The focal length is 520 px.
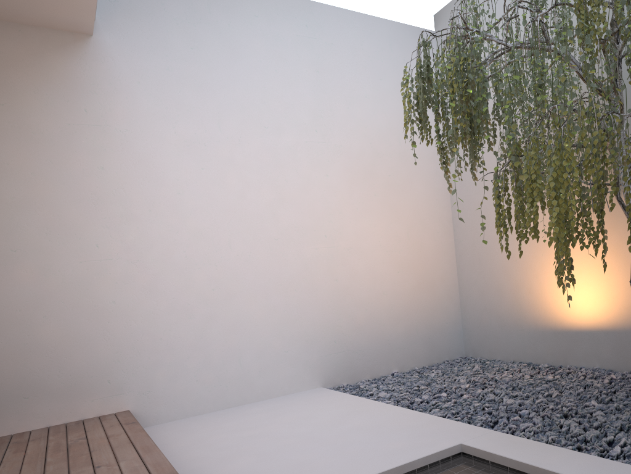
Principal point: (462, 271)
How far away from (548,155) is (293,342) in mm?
2764

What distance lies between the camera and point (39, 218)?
10.4 ft

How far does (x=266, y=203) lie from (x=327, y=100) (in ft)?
3.43

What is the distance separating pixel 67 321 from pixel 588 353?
3485 mm

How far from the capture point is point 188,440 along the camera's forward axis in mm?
2967

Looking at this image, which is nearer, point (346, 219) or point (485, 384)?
point (485, 384)

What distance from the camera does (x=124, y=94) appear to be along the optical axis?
348 cm

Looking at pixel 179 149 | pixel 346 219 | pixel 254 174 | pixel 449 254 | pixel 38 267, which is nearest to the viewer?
pixel 38 267

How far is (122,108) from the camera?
3.46 metres

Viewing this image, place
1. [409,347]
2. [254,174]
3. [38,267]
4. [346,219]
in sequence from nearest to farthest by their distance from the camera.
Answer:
1. [38,267]
2. [254,174]
3. [346,219]
4. [409,347]

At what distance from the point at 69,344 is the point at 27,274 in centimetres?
48

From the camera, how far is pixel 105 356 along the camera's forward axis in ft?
10.9

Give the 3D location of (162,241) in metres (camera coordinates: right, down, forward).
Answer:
(-2.06, -0.21, 3.56)

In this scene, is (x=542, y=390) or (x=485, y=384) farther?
(x=485, y=384)

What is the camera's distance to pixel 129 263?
3432mm

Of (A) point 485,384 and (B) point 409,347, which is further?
(B) point 409,347

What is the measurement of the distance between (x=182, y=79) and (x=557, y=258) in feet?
10.4

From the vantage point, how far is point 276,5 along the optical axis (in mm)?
4155

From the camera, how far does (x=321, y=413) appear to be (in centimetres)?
326

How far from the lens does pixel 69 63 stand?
3.30 meters

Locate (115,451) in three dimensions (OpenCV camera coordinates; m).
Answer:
(-1.58, 0.83, 2.39)

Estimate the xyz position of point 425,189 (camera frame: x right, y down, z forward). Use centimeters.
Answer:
(-36, -79, 493)

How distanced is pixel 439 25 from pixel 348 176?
184 cm
